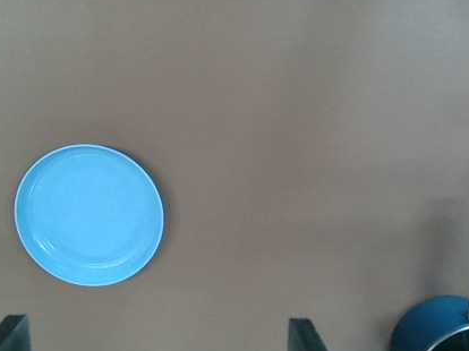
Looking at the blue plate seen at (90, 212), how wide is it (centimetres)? About 19.8 centimetres.
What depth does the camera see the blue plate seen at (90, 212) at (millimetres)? About 600 millimetres.
